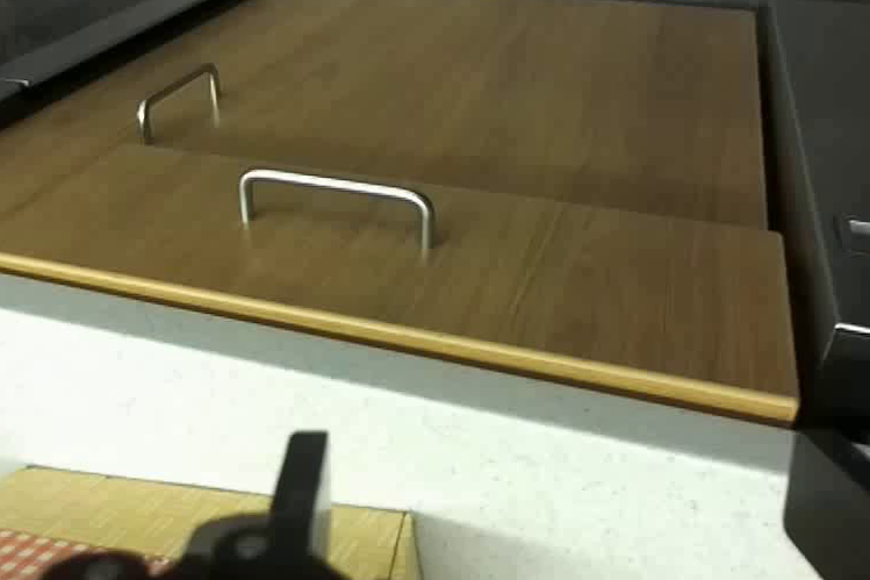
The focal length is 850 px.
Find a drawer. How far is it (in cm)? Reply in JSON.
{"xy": [616, 300], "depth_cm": 40.4}
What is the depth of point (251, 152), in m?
0.613
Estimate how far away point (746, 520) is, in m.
0.323
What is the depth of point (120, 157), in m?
0.555
